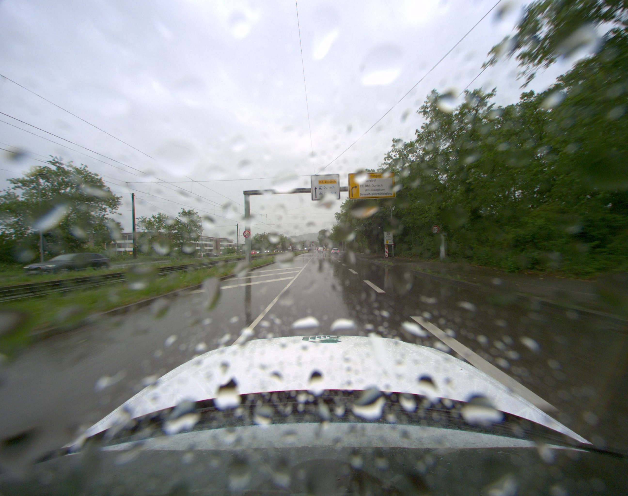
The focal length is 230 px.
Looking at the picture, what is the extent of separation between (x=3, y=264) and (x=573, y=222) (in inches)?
2067

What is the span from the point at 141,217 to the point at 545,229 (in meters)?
54.3

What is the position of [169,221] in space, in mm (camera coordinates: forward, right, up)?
(50316, -31969, 5282)

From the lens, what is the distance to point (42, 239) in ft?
90.9

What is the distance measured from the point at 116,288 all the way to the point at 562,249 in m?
17.3

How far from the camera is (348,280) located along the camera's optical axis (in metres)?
18.6

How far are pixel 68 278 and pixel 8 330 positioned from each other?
1243 cm

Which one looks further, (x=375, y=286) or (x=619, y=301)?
(x=375, y=286)

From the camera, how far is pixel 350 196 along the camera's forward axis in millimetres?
18302

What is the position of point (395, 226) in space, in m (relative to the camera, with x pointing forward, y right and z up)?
(33.25, 10.88, 2.87)

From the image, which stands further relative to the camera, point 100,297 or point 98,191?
point 98,191

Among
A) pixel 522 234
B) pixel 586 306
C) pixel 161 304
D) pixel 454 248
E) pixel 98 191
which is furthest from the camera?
pixel 98 191

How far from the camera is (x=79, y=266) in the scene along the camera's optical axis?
16.6 meters

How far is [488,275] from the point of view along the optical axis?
1074cm

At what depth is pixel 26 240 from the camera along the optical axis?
94.7 feet

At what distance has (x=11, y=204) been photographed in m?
24.6

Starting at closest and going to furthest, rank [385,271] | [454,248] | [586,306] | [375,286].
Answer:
[586,306], [375,286], [454,248], [385,271]

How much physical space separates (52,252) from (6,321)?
36.0m

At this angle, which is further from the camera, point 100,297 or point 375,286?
point 375,286

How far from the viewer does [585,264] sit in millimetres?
9072

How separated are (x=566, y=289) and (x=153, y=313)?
12390mm

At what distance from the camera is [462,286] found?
9.42 meters

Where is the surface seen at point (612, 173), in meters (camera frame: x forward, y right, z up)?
(13.94, 17.43, 4.32)
